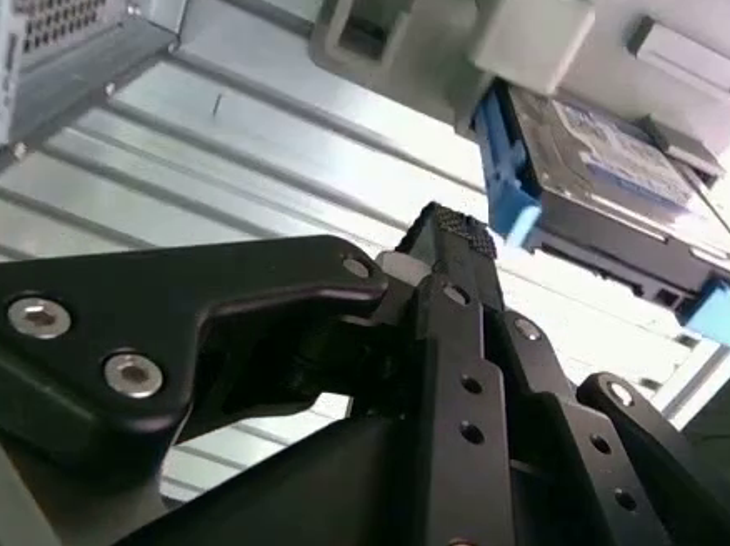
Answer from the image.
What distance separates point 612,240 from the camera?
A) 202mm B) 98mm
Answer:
A)
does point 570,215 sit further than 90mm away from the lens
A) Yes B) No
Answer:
A)
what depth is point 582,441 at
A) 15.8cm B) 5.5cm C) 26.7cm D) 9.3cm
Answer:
D)
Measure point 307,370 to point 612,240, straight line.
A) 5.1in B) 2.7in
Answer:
A)
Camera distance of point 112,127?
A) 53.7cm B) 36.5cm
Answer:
B)
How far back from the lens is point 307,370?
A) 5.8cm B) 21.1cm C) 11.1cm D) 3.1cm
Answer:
C)
